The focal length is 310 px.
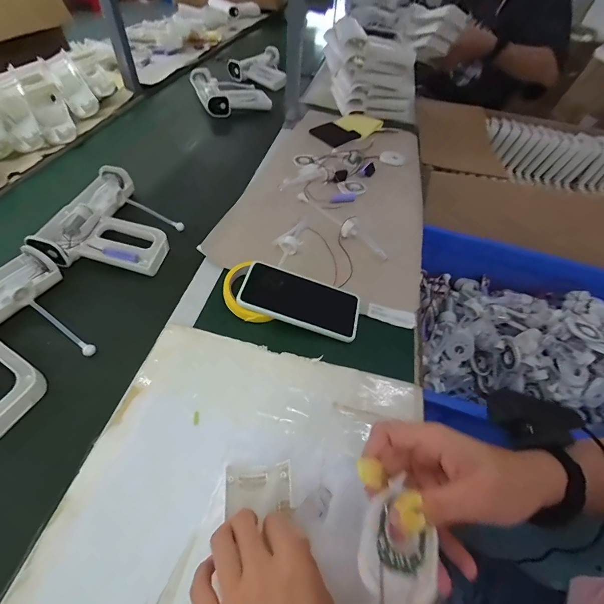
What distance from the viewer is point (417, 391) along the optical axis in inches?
15.34

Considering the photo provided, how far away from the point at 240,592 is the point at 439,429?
0.563 ft

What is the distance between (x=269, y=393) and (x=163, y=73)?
1.18 m

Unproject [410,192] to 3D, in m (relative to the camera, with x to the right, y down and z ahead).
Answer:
(0.237, -0.239, 0.680)

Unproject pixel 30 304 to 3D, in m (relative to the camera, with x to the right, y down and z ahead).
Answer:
(-0.349, 0.003, 0.402)

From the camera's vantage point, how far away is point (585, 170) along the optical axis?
3.155 feet

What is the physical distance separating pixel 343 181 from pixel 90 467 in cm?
61.4

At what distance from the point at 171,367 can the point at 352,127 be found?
760 millimetres

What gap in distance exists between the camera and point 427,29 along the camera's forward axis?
862mm

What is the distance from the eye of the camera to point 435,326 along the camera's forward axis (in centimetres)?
56.9

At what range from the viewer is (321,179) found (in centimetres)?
66.2

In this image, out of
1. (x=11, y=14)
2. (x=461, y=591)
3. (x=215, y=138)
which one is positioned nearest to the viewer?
(x=461, y=591)

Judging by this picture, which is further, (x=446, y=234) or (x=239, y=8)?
(x=239, y=8)

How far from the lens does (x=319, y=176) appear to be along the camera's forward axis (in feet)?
2.16

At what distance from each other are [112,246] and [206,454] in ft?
1.13

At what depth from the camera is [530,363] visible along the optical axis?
21.02 inches

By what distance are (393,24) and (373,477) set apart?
2496 mm

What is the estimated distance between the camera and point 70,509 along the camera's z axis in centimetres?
28.1

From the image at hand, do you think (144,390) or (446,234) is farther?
(446,234)

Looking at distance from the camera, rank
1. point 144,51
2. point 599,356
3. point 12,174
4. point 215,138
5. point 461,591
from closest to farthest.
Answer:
point 461,591 → point 599,356 → point 12,174 → point 215,138 → point 144,51

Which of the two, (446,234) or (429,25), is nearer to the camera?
(446,234)

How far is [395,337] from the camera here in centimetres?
44.0

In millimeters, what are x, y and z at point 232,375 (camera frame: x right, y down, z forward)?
(-83, 88, 373)
